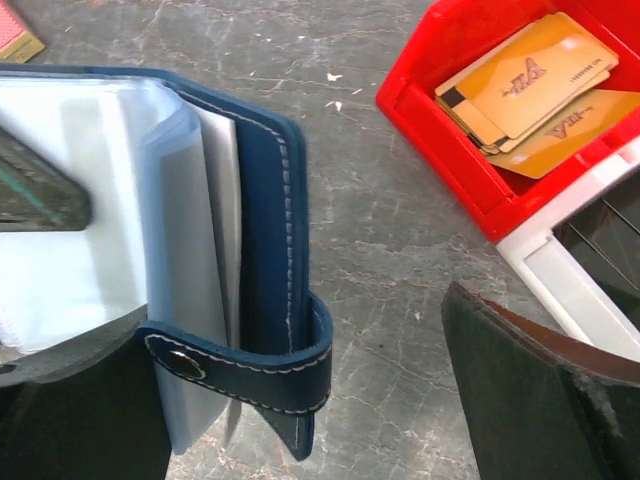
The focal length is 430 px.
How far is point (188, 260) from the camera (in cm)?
10.5
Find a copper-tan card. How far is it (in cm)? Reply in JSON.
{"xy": [600, 107], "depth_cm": 25.9}
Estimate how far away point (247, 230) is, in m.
0.115
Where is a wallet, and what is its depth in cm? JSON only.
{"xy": [267, 377], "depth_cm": 9.2}
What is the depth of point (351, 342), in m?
0.268
